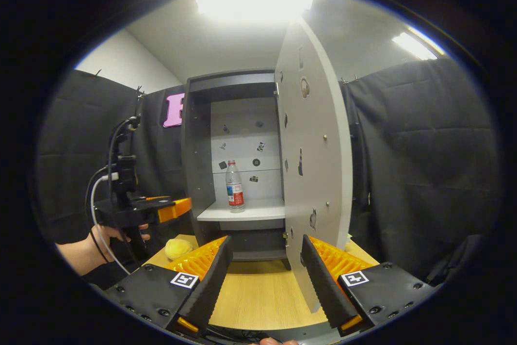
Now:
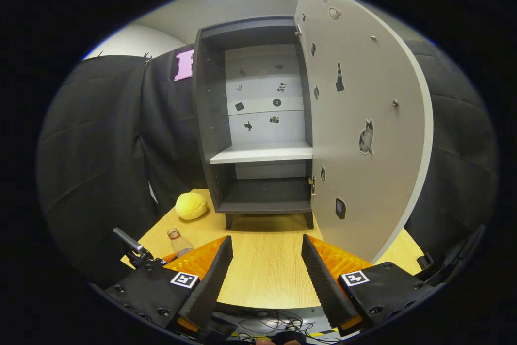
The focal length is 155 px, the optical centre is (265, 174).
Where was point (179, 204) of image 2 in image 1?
[168, 247]
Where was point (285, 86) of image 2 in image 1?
[264, 145]
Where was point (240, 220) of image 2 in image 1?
hidden
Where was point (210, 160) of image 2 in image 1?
[197, 217]
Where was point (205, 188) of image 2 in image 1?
[192, 235]
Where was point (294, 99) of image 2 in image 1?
[271, 158]
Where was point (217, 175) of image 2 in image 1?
[203, 229]
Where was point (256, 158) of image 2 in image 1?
[237, 217]
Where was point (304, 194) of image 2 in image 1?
[280, 244]
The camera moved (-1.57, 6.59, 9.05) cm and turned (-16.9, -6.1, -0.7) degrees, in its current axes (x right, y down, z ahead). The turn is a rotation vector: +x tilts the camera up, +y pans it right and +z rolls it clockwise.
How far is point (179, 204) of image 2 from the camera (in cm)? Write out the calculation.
In image 1: (168, 247)
Lens distortion: too large to triangulate
Estimated depth ≈ 62.6 cm
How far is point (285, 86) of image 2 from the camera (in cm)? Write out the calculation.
In image 1: (264, 145)
Lens distortion: too large to triangulate
Estimated depth ≈ 58.8 cm
